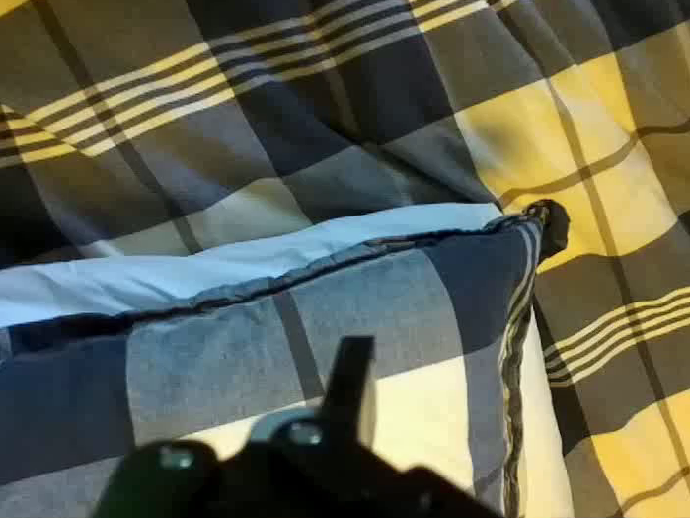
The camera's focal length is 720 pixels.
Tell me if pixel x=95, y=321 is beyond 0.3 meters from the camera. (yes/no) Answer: yes
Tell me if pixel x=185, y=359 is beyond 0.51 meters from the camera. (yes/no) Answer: no
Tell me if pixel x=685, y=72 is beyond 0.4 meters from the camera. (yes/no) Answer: yes
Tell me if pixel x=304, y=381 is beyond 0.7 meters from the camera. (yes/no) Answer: no
